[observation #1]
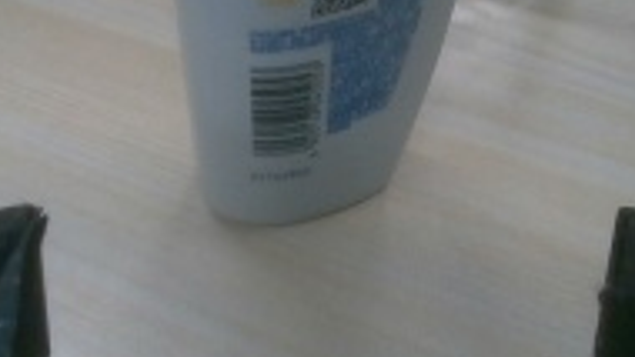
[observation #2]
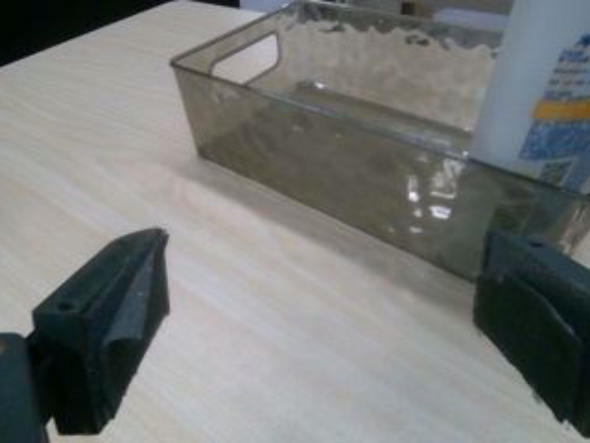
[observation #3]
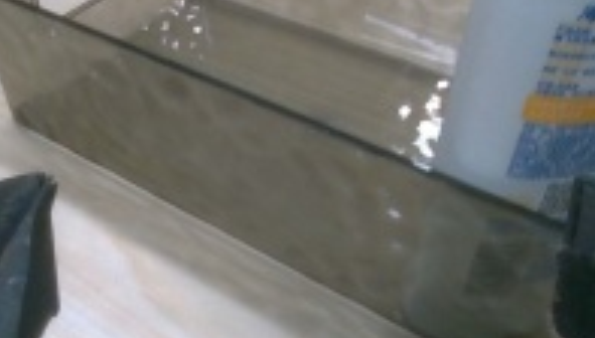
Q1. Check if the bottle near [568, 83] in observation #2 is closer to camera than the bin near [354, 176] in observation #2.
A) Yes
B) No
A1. A) Yes

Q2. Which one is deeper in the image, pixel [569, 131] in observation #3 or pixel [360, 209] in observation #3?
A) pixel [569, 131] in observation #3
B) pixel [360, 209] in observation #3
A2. B) pixel [360, 209] in observation #3

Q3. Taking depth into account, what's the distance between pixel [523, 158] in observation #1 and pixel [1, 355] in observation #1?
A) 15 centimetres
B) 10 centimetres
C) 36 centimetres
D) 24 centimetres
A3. A) 15 centimetres

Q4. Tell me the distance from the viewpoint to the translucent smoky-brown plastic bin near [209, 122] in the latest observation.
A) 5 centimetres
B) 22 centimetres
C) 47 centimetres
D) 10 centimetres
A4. B) 22 centimetres

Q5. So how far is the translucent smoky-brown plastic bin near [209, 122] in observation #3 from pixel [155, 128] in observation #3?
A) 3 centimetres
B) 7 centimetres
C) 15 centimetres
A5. A) 3 centimetres

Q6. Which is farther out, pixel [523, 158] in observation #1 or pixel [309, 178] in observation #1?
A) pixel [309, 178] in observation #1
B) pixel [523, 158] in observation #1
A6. B) pixel [523, 158] in observation #1

